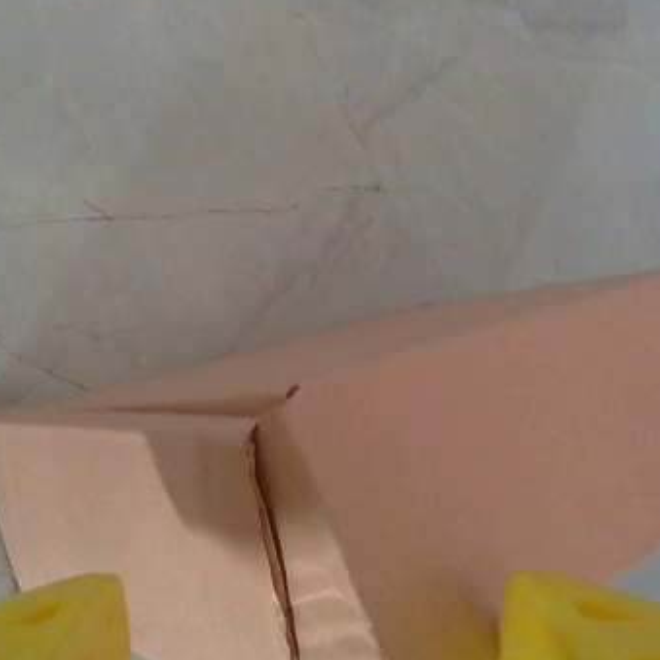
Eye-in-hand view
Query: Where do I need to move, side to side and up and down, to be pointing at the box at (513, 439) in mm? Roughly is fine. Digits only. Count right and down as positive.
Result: 30, -8
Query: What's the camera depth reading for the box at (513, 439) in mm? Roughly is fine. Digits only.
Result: 112
